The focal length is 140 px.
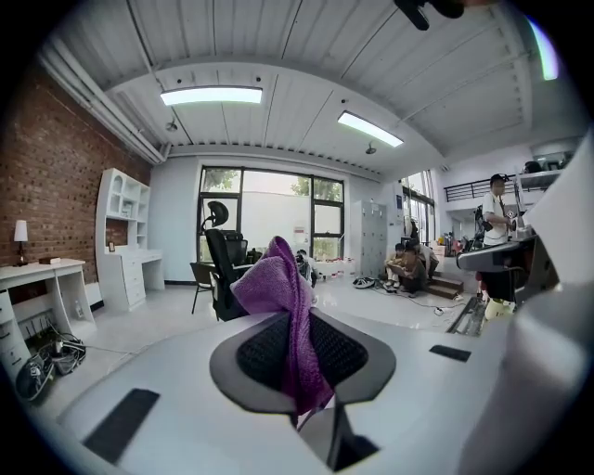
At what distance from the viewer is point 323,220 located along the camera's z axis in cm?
347.5

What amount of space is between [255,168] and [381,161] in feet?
10.01

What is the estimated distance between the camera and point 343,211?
3.57 meters

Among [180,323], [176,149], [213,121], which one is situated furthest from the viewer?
[176,149]

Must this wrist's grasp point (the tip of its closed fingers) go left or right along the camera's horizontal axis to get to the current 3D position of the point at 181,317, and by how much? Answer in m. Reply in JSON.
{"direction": "left", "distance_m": 1.380}

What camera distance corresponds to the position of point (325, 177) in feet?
11.31

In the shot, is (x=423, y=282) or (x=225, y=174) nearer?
(x=423, y=282)

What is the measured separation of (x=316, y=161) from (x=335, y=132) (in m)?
0.89

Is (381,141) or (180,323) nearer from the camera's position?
(180,323)

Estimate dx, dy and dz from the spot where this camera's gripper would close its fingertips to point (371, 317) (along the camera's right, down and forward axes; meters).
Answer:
(0.928, 0.939, 1.384)

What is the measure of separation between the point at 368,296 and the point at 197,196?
3.81 m

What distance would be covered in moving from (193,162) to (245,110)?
1.60m

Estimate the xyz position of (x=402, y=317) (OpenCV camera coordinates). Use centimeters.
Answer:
(132.7, 99.9, 137.9)

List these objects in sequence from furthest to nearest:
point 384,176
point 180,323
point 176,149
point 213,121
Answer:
point 384,176, point 176,149, point 213,121, point 180,323

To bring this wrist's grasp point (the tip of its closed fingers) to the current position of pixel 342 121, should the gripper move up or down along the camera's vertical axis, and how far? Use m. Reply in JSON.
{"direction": "up", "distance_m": 1.595}

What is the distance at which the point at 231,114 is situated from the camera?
163.8 cm

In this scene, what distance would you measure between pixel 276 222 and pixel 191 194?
6.168ft

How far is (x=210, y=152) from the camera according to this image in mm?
2305

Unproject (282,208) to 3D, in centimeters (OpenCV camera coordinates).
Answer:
(-31.9, -69.1, 317.0)

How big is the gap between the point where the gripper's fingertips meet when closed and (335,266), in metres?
3.05

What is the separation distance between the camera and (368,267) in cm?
300.9

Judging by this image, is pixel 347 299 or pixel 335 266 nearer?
pixel 347 299

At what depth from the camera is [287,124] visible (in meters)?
1.99

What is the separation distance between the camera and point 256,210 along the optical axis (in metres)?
3.00

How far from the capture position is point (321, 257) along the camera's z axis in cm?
346.5

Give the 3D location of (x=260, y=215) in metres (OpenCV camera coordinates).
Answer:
(-0.796, -0.499, 3.017)

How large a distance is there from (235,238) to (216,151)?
1.83 m
